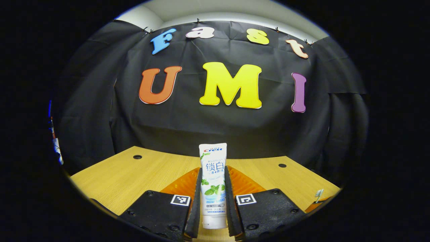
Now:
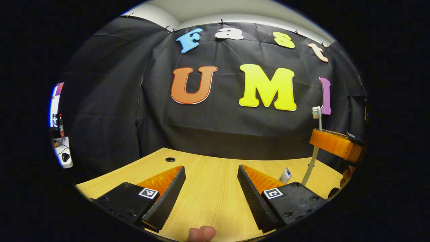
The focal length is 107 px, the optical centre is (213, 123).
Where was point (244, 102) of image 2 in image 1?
[205, 100]
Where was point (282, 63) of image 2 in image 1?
[250, 60]
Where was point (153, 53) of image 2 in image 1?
[127, 55]
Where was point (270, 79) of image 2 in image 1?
[233, 76]
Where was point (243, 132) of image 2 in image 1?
[203, 130]
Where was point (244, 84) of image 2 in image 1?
[205, 82]
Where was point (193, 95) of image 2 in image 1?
[157, 95]
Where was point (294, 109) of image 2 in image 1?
[259, 106]
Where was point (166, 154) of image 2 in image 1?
[135, 151]
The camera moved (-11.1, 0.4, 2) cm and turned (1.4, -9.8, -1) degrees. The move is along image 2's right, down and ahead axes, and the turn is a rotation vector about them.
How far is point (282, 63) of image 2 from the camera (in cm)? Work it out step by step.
In image 1: (250, 60)
Lens distortion: too large to triangulate
Estimated depth ~ 47.0 cm
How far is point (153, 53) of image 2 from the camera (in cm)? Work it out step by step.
In image 1: (127, 55)
Lens distortion: too large to triangulate
Estimated depth ~ 54.1 cm
